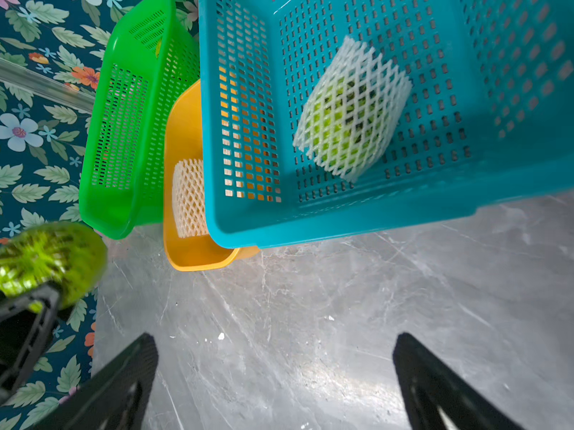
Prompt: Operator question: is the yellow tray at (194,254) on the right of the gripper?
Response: nope

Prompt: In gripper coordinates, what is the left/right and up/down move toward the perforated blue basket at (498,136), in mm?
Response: In the gripper frame, pointing the fingers straight at the perforated blue basket at (498,136) calls for a shift of 173 mm right and 52 mm up.

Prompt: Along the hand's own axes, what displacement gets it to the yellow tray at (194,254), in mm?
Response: The TCP reaches the yellow tray at (194,254) after a tool-frame translation of 111 mm left, 126 mm down and 227 mm forward.

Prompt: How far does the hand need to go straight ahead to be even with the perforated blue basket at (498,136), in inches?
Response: Along the gripper's pointing direction, the perforated blue basket at (498,136) lies ahead of the fingertips by 4.9 in.

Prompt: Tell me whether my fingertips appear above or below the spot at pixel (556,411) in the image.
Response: The fingertips appear above the spot at pixel (556,411) in the image.

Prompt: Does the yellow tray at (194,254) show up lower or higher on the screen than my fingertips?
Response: The yellow tray at (194,254) is higher in the shot.

